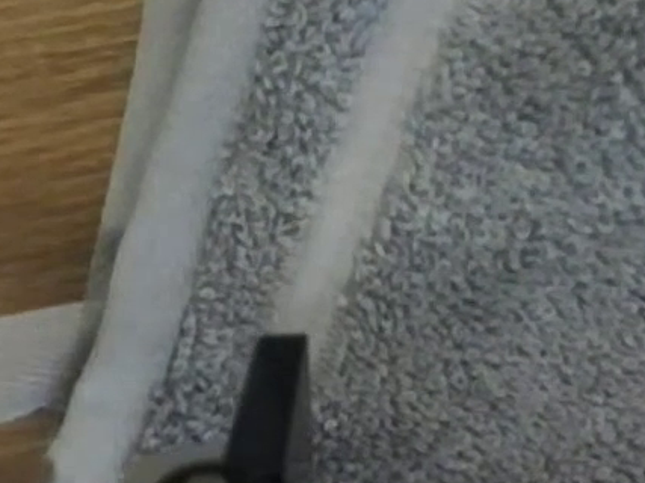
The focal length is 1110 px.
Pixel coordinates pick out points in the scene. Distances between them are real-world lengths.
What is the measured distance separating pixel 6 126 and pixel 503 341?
0.335 feet

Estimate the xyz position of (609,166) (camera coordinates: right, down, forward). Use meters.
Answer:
(0.053, -0.014, 0.200)

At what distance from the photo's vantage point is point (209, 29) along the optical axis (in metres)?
0.201

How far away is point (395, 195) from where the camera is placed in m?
0.205

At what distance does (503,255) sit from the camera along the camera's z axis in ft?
0.675

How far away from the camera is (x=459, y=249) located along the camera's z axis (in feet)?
0.675

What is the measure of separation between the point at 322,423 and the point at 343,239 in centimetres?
3.6

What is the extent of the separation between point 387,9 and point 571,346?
0.072 metres

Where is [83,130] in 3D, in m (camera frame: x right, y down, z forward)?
(-0.044, -0.021, 0.214)

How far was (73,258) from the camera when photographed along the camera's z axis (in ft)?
0.719

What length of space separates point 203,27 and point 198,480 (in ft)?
0.347

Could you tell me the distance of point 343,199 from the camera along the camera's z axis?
8.04 inches

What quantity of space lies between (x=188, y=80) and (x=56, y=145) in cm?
3.1

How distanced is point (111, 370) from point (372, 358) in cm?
4.9

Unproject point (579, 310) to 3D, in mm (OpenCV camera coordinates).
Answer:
(49, 13, 207)

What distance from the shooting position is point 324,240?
0.206m

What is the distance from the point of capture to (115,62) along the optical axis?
0.211 meters

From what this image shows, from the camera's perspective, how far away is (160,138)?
0.673 ft
